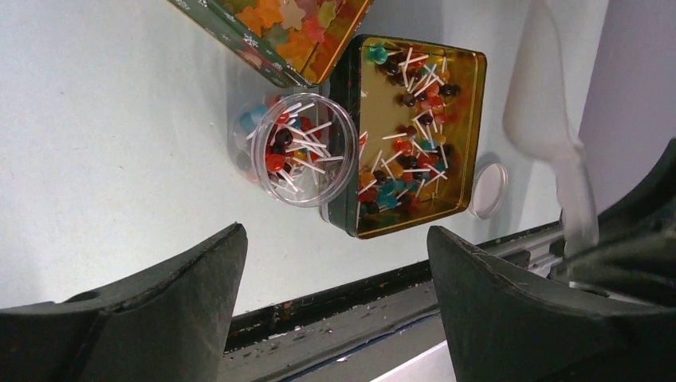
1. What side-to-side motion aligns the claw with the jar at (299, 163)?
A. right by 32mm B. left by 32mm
B.
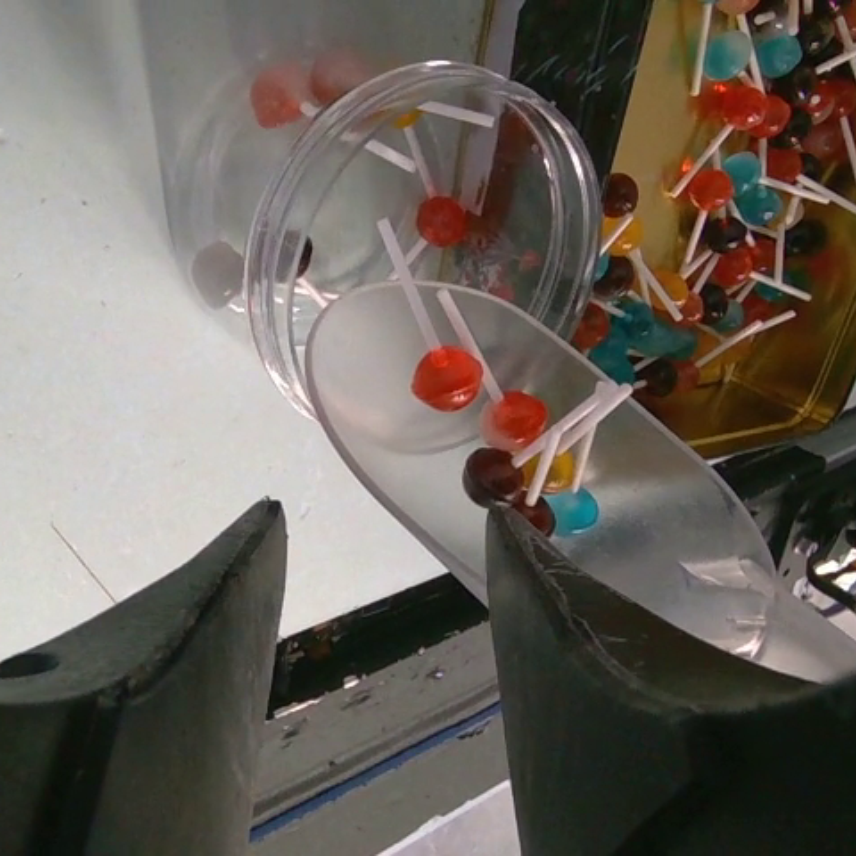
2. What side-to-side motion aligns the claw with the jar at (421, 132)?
Right by 11mm.
